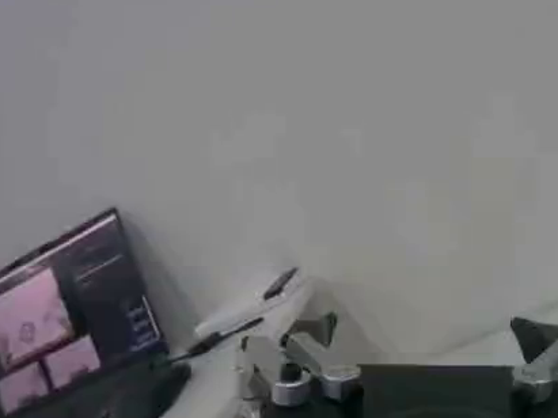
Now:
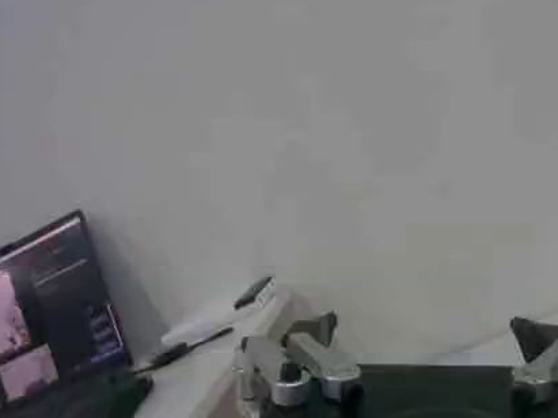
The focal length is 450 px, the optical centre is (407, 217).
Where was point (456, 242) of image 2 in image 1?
[477, 231]
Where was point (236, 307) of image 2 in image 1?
[265, 298]
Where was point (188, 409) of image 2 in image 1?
[227, 393]
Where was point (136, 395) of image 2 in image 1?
[177, 381]
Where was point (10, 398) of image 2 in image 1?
[57, 385]
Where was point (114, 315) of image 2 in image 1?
[150, 307]
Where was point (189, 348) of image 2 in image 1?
[222, 337]
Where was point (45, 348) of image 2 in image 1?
[87, 338]
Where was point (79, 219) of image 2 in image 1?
[114, 216]
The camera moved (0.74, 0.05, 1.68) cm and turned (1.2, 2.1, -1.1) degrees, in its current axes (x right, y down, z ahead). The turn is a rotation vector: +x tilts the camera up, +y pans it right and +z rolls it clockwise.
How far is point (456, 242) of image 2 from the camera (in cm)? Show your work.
Same point in image 1: (477, 231)
Lens distortion: small
Corrected for the turn = (477, 231) rotated by (-1.2, -2.1, 1.1) degrees = (460, 242)
Shift in x = 460 − 456 = 4 px, too small to triangulate
Depth by eye ≈ 65.8 cm
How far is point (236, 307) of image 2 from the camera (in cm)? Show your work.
Same point in image 1: (265, 298)
Lens distortion: small
Corrected for the turn = (265, 298) rotated by (-1.2, -2.1, 1.1) degrees = (244, 306)
Shift in x = 244 − 236 = 8 px, too small to triangulate
Depth by eye ≈ 66.0 cm
